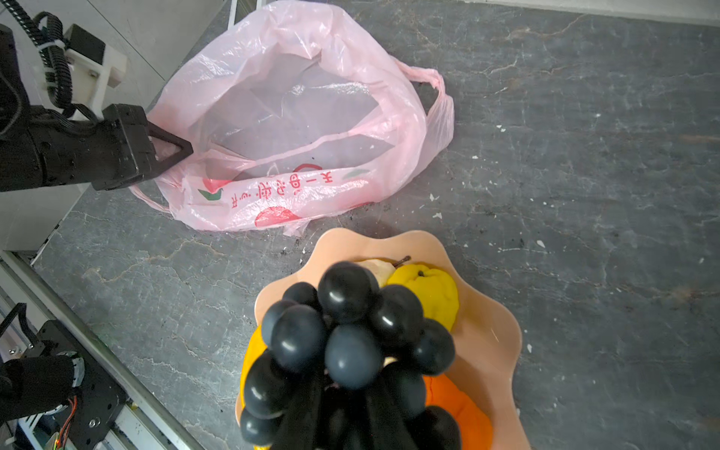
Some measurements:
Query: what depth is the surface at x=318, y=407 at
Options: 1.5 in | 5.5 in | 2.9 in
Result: 2.9 in
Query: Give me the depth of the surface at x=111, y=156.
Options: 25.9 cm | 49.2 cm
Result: 25.9 cm
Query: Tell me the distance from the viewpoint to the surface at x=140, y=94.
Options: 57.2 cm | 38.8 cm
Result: 57.2 cm
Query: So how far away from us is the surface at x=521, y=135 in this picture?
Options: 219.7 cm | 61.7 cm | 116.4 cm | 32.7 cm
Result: 32.7 cm
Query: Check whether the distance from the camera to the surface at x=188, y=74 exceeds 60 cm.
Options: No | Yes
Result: No
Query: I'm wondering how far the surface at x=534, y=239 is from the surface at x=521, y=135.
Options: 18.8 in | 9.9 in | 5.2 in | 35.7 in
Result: 5.2 in
